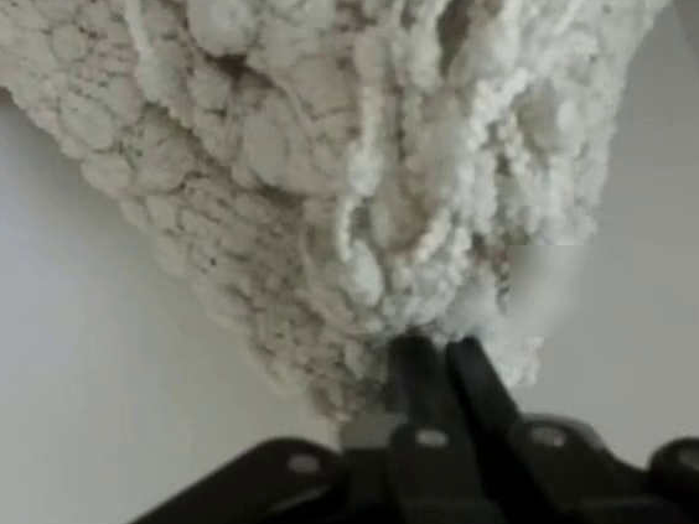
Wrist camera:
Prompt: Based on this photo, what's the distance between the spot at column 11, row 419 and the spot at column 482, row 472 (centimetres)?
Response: 47.7

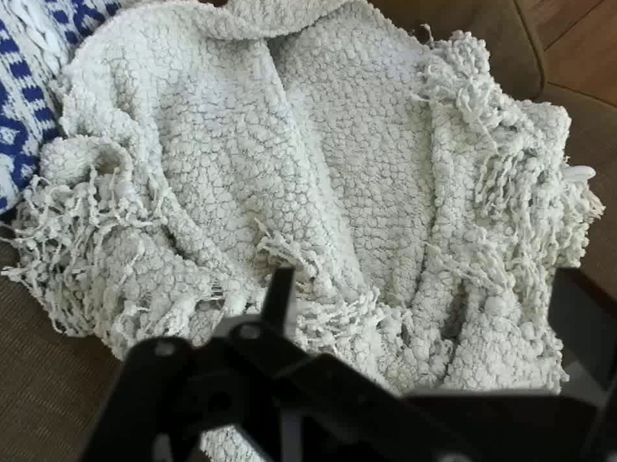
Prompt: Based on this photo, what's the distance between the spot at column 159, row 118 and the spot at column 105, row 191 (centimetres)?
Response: 13.4

